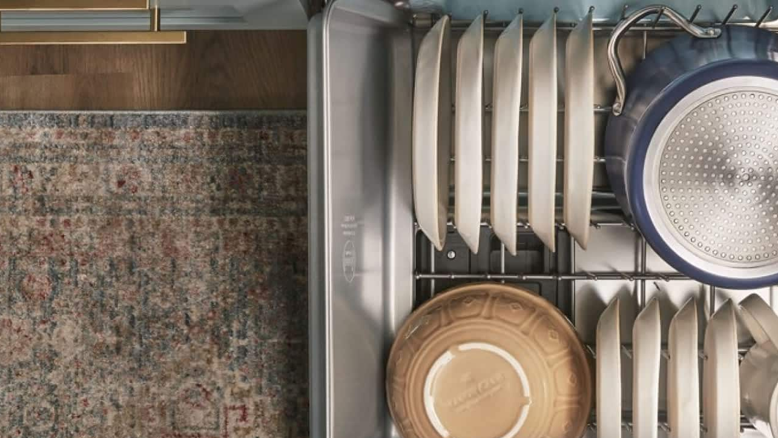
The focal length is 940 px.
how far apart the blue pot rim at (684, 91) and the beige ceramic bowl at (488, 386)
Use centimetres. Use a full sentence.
The estimated distance from the beige ceramic bowl at (488, 386) to the blue pot rim at (684, 91) is 30.1 centimeters.

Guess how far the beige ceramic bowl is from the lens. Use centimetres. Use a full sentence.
The beige ceramic bowl lies at roughly 83.4 centimeters from the camera.

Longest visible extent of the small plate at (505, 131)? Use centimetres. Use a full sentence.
End to end, the small plate at (505, 131) spans about 19.1 centimeters.

